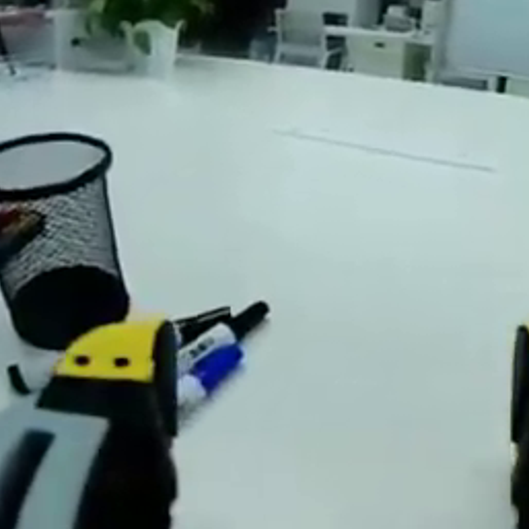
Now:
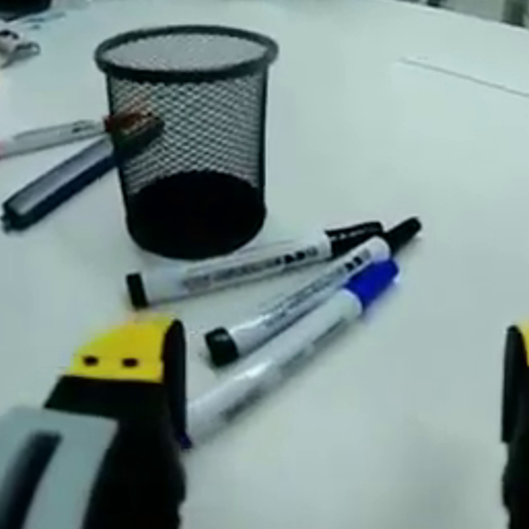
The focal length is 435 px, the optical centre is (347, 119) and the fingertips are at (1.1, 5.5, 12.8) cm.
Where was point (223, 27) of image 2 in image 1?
[74, 134]
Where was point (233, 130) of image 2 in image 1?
[78, 233]
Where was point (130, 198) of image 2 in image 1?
[11, 295]
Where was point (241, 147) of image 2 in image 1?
[97, 244]
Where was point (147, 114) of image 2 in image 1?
[28, 212]
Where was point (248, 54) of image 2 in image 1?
[90, 161]
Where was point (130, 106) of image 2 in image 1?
[4, 210]
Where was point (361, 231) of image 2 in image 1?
[209, 317]
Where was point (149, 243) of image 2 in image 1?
[30, 336]
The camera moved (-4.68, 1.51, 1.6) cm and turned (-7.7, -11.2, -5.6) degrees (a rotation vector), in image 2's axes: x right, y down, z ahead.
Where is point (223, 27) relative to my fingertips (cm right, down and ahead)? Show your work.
Same point in image 1: (74, 134)
Lens distortion: too large to triangulate
Estimated depth ≈ 23.7 cm
Right of the camera ≈ -7.1 cm
Down from the camera ≈ -5.2 cm
From the fingertips = (right, down, depth) - fingertips = (-7.1, -5.2, 23.7) - (1.1, 5.5, 12.8) = (-8.2, -10.7, 10.9) cm
Between the fingers? no
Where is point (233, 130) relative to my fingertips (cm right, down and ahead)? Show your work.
Same point in image 1: (78, 233)
Lens distortion: too large to triangulate
Estimated depth ≈ 18.6 cm
Right of the camera = (x - centre x) * depth / focal length = (233 - 347) * 18.6 / 435 = -4.9 cm
Down from the camera = (y - centre y) * depth / focal length = (130 - 119) * 18.6 / 435 = 0.5 cm
From the fingertips = (right, down, depth) - fingertips = (-4.9, 0.5, 18.6) - (1.1, 5.5, 12.8) = (-6.0, -5.0, 5.8) cm
Between the fingers? no
